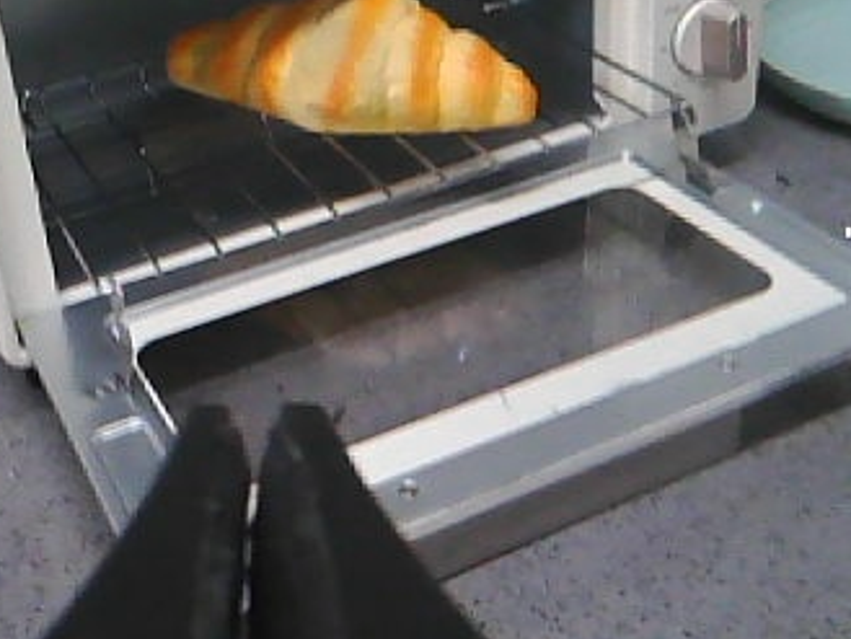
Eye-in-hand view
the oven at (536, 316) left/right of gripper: right
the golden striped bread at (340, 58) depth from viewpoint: 48 centimeters
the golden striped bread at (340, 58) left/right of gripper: right
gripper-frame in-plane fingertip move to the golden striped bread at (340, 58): 4 centimeters to the right and 7 centimeters down
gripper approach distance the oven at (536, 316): 35 centimeters
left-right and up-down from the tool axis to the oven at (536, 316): 12 centimeters to the right and 17 centimeters down
